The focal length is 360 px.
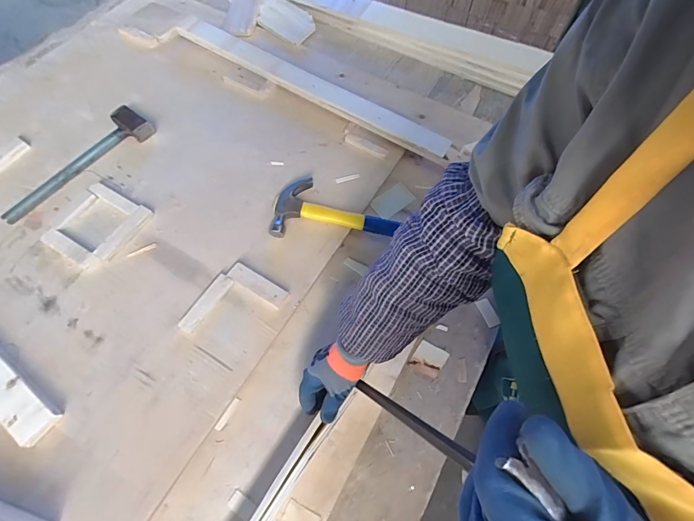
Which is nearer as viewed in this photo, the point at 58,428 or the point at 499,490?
the point at 499,490

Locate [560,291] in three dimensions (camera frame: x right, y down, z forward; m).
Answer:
(0.133, 0.019, 0.225)

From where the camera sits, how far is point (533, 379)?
249 millimetres

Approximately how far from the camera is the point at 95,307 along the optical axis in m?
0.607

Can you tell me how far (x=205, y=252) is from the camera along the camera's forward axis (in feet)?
2.152

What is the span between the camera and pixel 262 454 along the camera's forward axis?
0.551 meters

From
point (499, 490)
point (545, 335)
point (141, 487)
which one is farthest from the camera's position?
point (141, 487)

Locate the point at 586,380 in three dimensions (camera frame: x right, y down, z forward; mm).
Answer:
(137, 68, 205)

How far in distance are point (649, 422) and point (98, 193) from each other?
2.759 feet

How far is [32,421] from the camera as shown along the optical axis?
511mm

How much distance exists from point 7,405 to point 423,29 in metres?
1.097

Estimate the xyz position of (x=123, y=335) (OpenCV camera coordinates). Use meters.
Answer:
(-0.367, 0.123, 0.591)

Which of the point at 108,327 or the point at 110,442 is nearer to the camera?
the point at 110,442

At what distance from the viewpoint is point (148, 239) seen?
66.0cm

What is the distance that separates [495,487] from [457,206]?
224mm

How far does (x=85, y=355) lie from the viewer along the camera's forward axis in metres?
0.574

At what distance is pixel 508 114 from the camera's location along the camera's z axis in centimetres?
28.6

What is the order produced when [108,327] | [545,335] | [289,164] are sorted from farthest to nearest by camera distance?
[289,164], [108,327], [545,335]

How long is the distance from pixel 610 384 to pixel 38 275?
31.66 inches

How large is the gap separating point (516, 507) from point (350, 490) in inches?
17.49

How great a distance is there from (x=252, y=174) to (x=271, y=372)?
395 mm

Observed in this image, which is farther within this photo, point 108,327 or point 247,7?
point 247,7

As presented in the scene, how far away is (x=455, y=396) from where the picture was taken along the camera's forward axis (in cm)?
61.2
